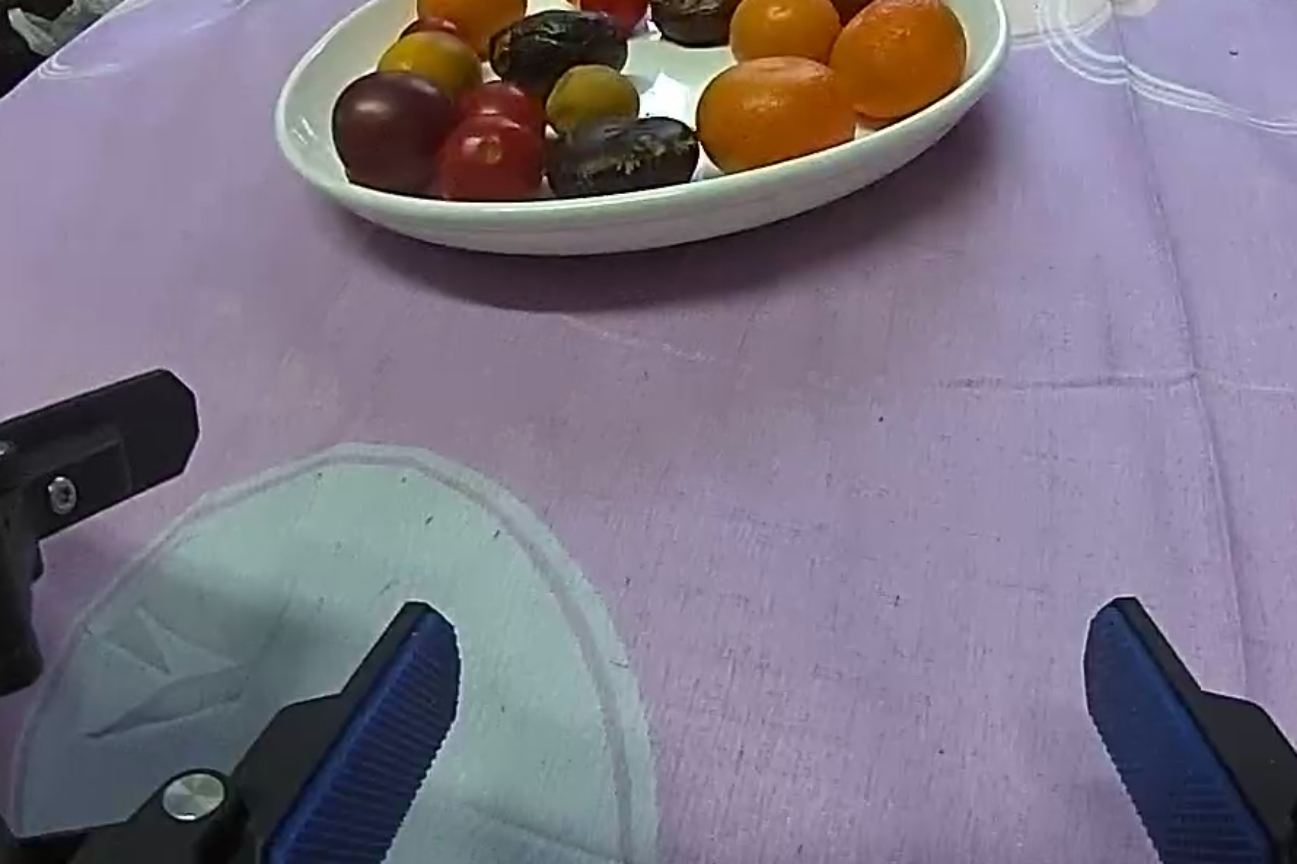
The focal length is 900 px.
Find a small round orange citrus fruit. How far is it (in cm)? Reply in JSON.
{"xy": [765, 111], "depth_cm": 23.0}
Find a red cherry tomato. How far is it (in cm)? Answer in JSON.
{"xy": [490, 156], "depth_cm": 23.0}
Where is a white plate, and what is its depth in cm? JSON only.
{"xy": [716, 203], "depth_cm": 20.7}
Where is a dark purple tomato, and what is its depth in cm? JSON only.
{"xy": [392, 124], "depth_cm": 23.6}
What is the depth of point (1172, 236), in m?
0.239
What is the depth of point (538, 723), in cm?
15.5
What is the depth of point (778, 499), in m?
0.189
